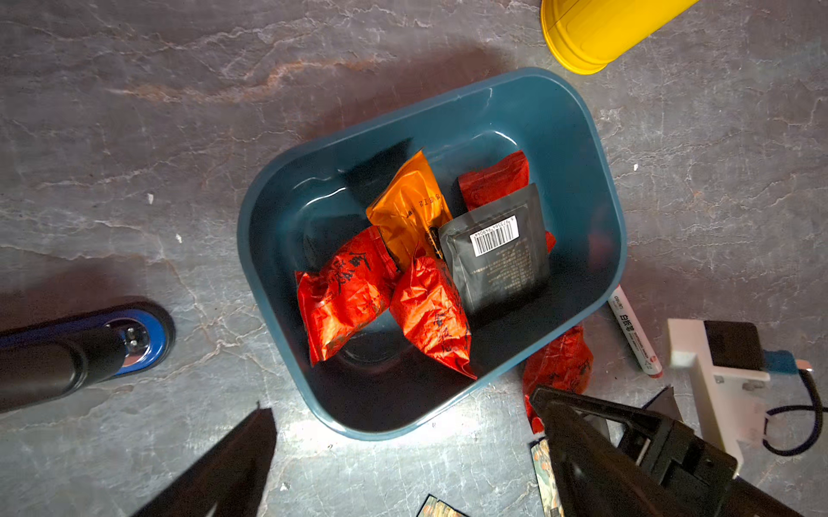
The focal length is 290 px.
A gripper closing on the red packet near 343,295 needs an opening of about 4.4 cm.
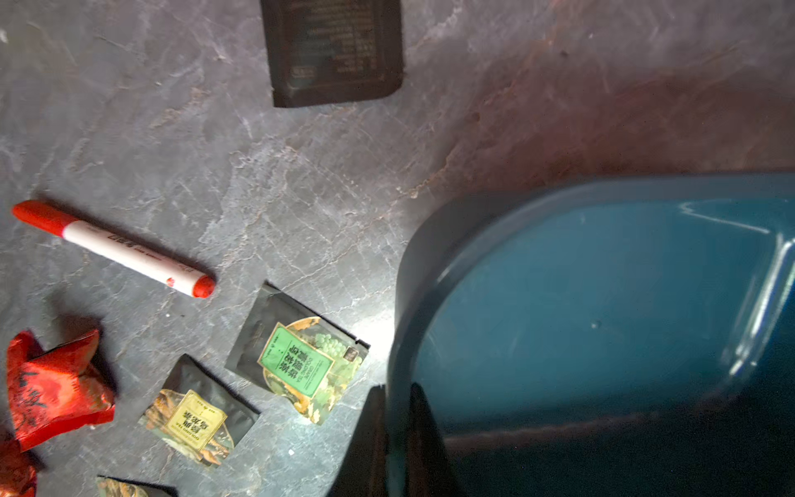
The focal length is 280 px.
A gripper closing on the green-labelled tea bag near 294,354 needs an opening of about 9.1 cm.
